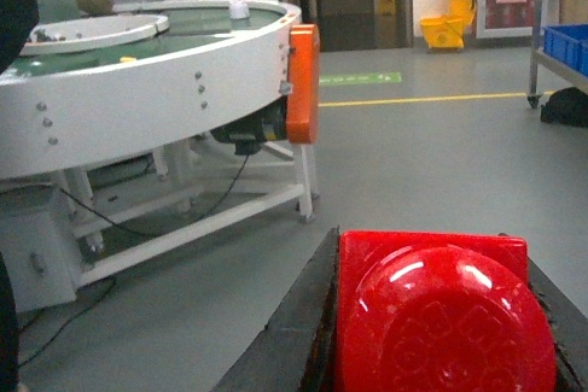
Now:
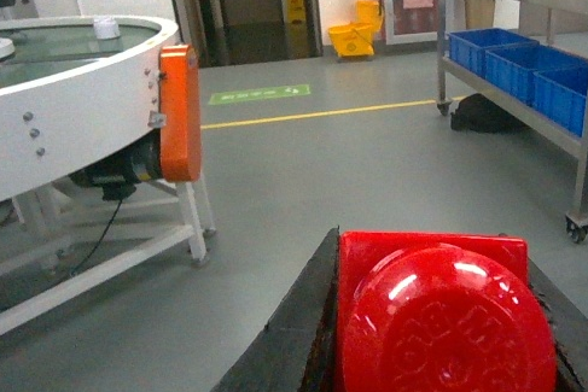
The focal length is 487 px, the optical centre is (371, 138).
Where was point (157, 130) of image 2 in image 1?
[285, 97]
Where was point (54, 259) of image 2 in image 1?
[188, 205]
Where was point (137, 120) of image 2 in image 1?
[270, 86]
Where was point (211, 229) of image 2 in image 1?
[315, 193]
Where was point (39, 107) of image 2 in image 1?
[205, 68]
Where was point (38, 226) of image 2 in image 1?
[178, 174]
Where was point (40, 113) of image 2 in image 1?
[205, 73]
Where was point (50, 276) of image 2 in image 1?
[183, 218]
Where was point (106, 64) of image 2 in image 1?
[250, 38]
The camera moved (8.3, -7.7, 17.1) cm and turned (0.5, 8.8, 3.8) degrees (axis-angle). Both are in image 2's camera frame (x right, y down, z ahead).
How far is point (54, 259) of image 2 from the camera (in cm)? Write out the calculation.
Same point in image 1: (188, 205)
Lens distortion: small
With the camera's turn undone = (188, 205) rotated by (-0.5, -8.8, -3.8) degrees = (102, 230)
Disparity in x = 102 - 54 = 48 px
Pixels from centre = 102 - 371 = -269 px
Depth = (focal length * move right - pixels from centre * move ahead) / disparity = (487 * 8.3 - (-269) * 17.1) / 48 = (4042.1 - (-4599.9)) / 48 = 8642 / 48 = 180.0 cm
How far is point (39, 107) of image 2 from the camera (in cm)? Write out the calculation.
Same point in image 1: (205, 68)
Lens distortion: small
With the camera's turn undone = (205, 68) rotated by (-0.5, -8.8, -3.8) degrees = (112, 82)
Disparity in x = 112 - 39 = 73 px
Pixels from centre = 112 - 371 = -259 px
Depth = (focal length * move right - pixels from centre * move ahead) / disparity = (487 * 8.3 - (-259) * 17.1) / 73 = (4042.1 - (-4428.9)) / 73 = 8471 / 73 = 116.0 cm
